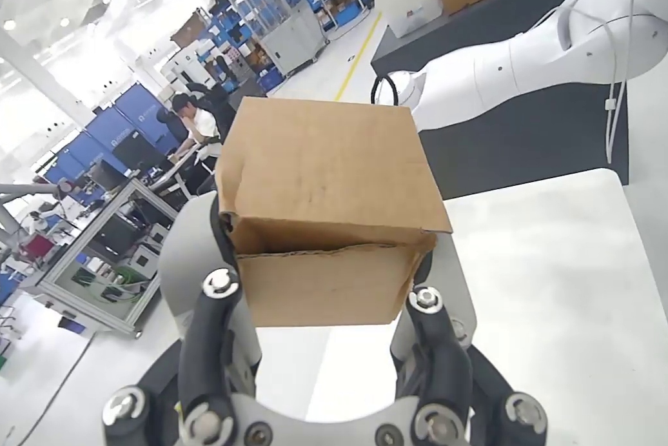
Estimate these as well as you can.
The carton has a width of 74 mm.
